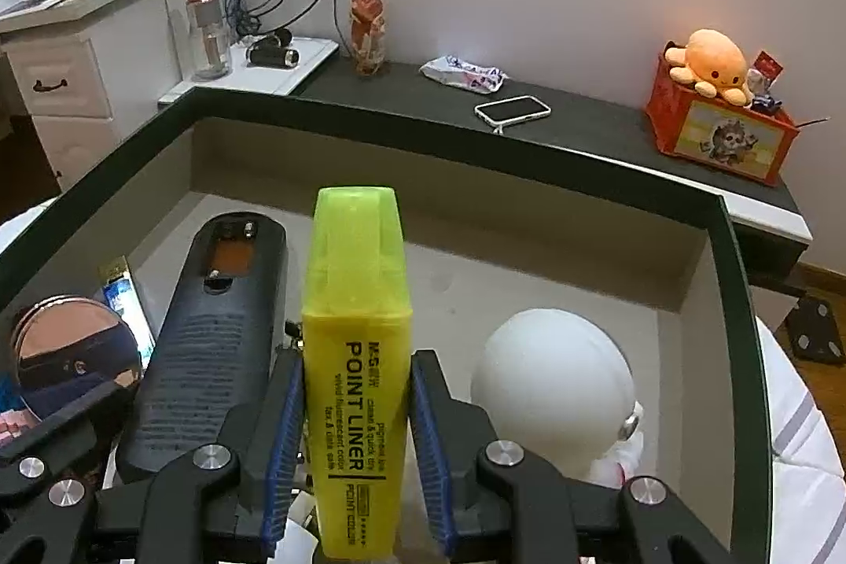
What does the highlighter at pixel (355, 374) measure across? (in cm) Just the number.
2.3
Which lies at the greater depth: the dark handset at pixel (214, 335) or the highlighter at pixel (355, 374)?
dark handset
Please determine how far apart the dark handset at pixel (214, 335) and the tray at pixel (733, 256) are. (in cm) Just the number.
20.1
